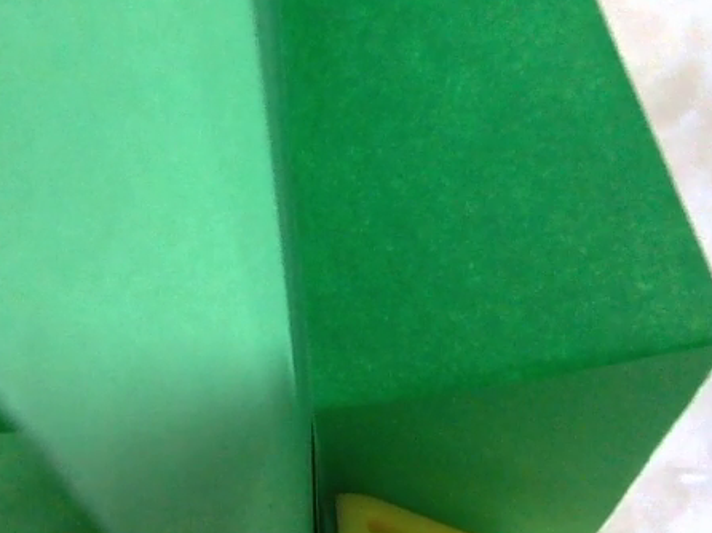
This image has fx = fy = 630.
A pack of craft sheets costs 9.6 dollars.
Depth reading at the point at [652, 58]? 4.6 inches.
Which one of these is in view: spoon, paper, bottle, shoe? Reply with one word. paper
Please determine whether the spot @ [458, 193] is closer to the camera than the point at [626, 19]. Yes.
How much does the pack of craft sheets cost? 9.6 dollars
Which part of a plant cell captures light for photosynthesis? the chloroplast
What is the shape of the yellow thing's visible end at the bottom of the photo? a rounded tip
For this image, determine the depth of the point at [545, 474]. 2.6 inches.
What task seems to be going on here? folding green paper
